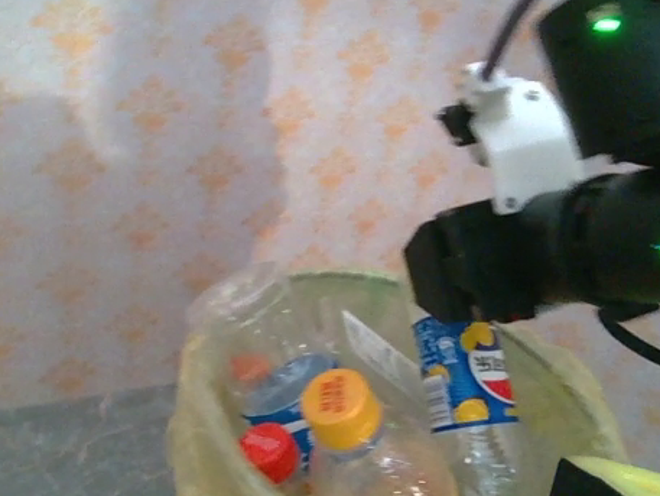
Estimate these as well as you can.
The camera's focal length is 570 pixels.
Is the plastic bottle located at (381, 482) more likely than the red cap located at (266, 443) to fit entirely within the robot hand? no
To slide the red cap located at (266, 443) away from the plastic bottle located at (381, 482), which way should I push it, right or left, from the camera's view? left
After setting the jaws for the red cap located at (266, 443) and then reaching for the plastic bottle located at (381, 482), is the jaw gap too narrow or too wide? too narrow
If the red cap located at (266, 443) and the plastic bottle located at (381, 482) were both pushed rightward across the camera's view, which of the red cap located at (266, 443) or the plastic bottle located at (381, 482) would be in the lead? the plastic bottle
